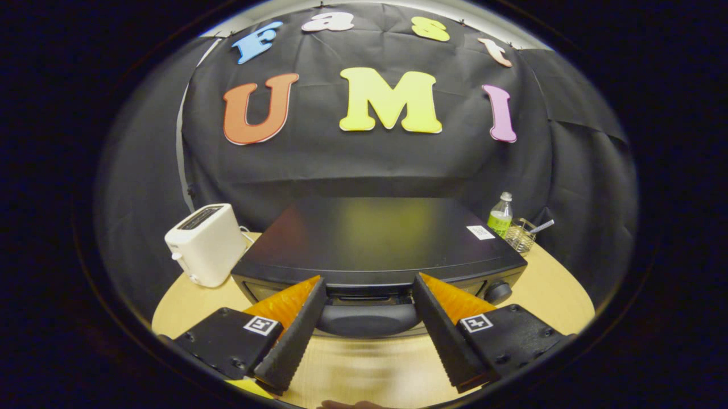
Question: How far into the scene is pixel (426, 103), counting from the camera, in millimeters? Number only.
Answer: 504

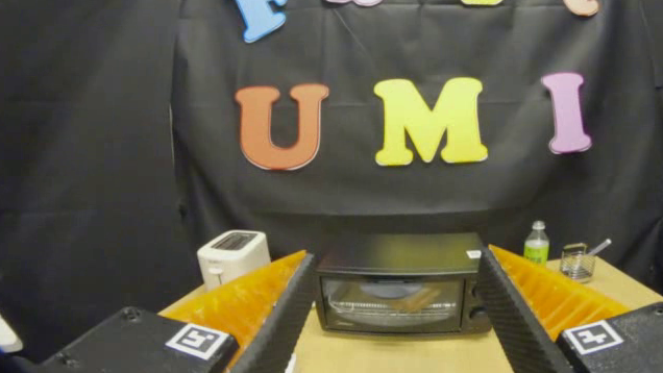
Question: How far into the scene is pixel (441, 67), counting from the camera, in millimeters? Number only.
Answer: 980

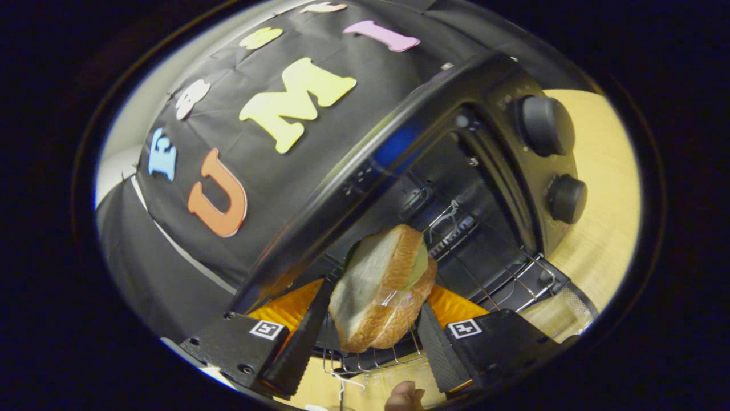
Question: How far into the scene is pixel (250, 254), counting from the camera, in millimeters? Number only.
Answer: 572

